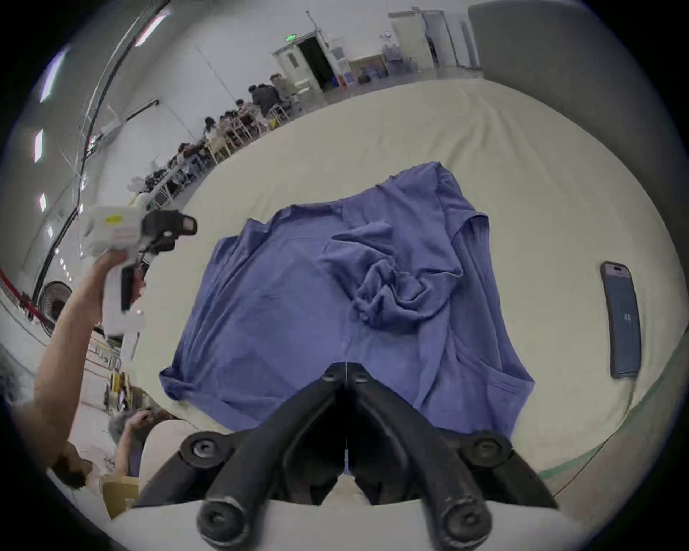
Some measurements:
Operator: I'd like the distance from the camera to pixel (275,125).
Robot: Approximately 3590 mm.
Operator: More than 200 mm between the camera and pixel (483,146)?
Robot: Yes
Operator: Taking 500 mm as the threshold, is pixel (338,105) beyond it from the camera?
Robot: Yes
